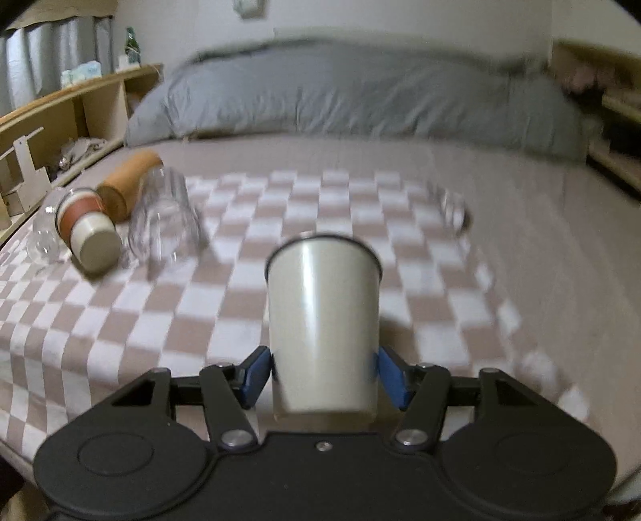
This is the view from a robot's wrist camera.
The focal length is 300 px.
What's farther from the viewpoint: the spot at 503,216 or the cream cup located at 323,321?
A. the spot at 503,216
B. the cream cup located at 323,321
A. the spot at 503,216

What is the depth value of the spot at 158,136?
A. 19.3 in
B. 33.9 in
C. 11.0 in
B. 33.9 in

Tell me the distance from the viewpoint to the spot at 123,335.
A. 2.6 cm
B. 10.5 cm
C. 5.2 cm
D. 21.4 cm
D. 21.4 cm

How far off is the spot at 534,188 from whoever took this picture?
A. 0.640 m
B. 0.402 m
A. 0.640 m

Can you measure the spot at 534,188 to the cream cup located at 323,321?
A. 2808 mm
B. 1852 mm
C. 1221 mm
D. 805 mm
D. 805 mm

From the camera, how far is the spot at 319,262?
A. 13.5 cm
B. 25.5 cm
A. 13.5 cm

